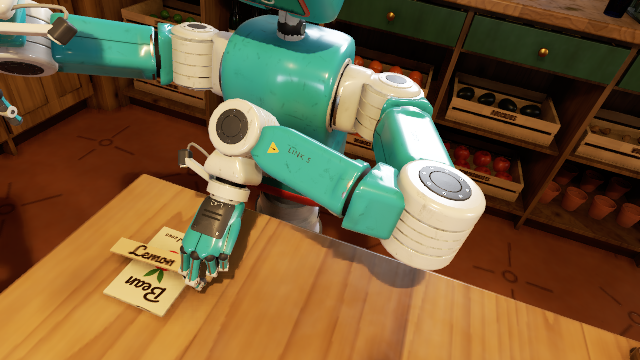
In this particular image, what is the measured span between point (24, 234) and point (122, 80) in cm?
96.1

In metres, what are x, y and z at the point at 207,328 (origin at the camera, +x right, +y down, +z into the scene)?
(-0.119, 0.158, 0.413)

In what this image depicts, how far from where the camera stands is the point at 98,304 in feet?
1.367

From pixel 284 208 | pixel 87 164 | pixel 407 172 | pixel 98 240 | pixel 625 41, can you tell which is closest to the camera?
pixel 407 172

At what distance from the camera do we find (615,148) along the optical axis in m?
1.487

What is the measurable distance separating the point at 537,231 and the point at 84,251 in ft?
6.022

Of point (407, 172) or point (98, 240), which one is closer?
point (407, 172)

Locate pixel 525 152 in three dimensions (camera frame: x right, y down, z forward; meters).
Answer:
(1.026, -0.137, 1.942)

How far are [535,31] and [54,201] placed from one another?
1.854 m

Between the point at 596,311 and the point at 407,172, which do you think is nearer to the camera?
the point at 407,172

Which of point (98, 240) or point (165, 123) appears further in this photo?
point (165, 123)

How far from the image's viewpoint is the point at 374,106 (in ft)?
1.678

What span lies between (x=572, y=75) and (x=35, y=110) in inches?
83.86

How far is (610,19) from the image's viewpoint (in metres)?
1.244

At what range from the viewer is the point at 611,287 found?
1572mm

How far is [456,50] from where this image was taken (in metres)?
1.410

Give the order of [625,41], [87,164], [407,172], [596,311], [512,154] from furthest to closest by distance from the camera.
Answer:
[512,154] > [87,164] > [596,311] > [625,41] > [407,172]

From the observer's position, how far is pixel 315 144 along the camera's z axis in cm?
36.3

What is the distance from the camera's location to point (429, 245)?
34.2cm

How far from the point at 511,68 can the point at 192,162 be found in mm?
1909

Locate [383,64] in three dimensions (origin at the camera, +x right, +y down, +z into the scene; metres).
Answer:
(0.307, -0.558, 1.879)

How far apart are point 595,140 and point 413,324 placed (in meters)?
1.445

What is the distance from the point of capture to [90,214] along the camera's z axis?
1493 mm
